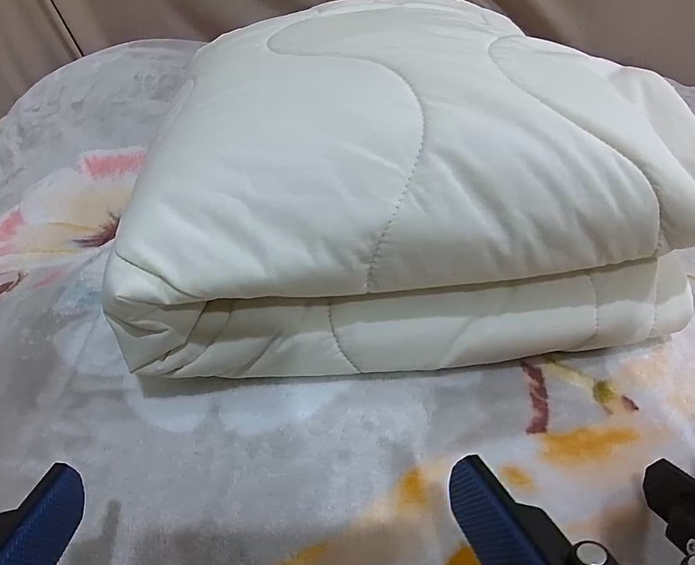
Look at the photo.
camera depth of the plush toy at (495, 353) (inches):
Not in this picture
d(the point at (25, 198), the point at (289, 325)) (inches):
12
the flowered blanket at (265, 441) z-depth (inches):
6
